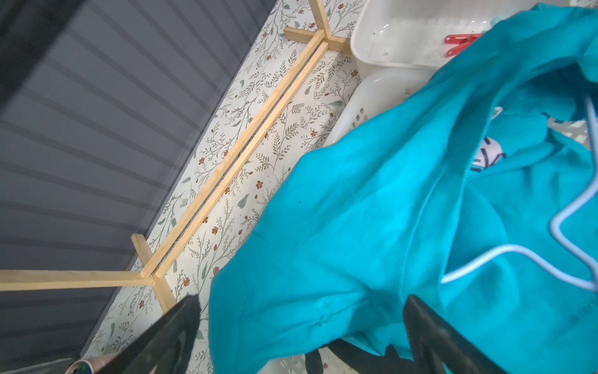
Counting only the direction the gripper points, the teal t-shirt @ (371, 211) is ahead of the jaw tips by 49 mm.
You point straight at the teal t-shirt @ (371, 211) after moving 45 mm right and 16 mm up.
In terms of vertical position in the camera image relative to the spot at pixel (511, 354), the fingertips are further up.
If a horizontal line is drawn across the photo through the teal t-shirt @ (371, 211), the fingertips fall below it.
